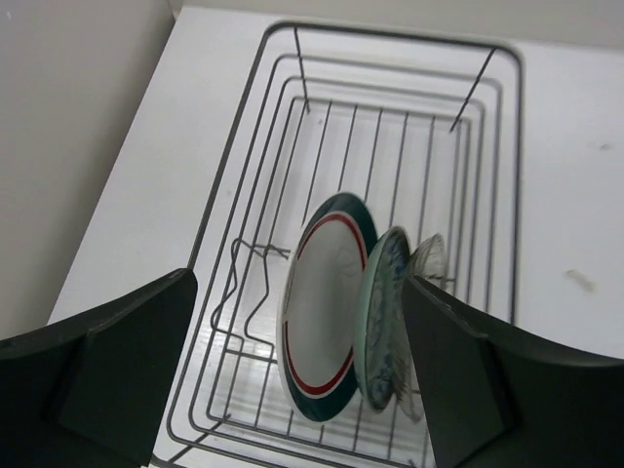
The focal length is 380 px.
Looking at this frame, should the TCP go left to align with the dish rack at (404, 121)? (yes/no)
no
how far do the fingers have to go forward to get to the dish rack at (404, 121)
In inches, please.
12.6
